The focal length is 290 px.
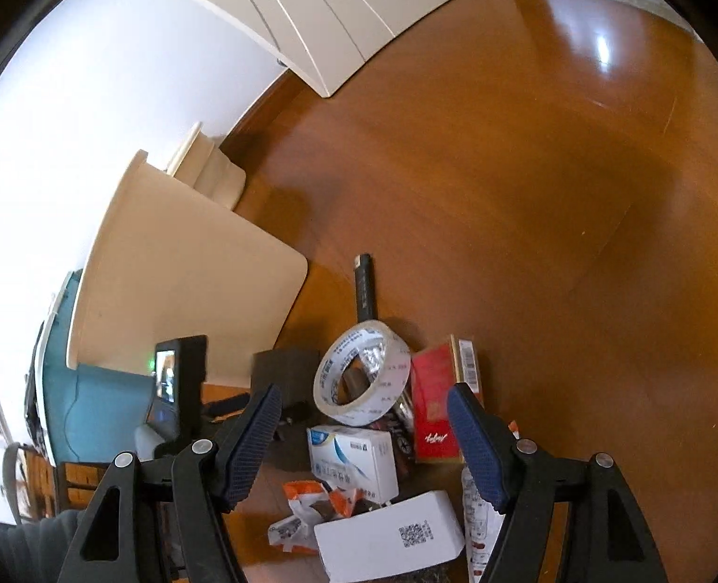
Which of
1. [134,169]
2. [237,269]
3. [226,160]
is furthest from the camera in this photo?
[226,160]

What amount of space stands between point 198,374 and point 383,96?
0.51 metres

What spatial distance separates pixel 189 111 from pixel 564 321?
3.069 feet

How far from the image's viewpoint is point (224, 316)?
281 mm

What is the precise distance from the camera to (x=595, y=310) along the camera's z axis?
0.17 metres

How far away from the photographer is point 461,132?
0.987ft

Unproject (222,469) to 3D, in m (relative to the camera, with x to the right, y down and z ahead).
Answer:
(-0.041, 0.052, 0.068)

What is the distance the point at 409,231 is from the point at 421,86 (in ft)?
0.96

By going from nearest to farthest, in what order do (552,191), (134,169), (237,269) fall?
(134,169)
(552,191)
(237,269)

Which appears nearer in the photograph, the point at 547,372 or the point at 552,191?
the point at 547,372

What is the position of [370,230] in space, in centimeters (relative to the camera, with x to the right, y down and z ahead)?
(1.3, -7.1, 33.6)

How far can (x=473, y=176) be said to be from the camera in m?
0.27

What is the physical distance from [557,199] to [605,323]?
118 mm

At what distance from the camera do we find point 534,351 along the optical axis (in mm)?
189

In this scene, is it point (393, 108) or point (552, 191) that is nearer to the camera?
point (552, 191)

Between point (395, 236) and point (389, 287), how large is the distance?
0.06m

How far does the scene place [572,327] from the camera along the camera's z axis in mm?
176

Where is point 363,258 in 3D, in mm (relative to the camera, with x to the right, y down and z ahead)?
(4, -34, 299)

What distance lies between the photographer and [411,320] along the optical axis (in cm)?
26.3

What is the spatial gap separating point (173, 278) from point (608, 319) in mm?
365

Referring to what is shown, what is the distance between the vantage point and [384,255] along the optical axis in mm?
309

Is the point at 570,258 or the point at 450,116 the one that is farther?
the point at 450,116

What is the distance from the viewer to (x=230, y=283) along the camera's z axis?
0.28m
